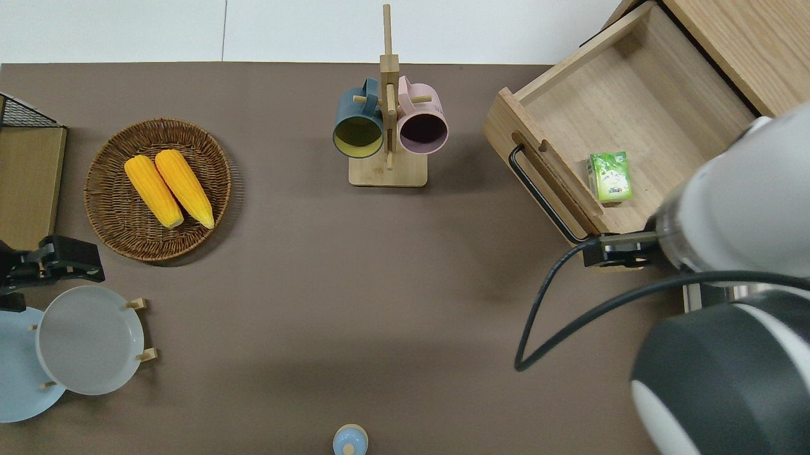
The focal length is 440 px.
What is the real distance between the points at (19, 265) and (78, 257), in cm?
4.6
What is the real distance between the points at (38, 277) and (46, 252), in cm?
3.8
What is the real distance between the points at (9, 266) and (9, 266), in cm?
0.1
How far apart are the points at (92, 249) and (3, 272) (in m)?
0.084
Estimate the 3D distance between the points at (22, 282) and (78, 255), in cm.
5.2
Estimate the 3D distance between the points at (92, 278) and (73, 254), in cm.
6.2
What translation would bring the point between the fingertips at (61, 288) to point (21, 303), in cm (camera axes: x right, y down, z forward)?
-3.8, 1.6, -1.0
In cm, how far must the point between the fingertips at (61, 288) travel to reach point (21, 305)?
4.3
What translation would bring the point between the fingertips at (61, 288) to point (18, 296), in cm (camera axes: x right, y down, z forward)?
-4.2, 0.7, -1.0
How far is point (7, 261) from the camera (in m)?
0.404
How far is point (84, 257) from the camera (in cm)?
47.4
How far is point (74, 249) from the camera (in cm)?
45.1
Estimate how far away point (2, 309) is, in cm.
48.3
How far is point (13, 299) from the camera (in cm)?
50.0
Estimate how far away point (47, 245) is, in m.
0.428
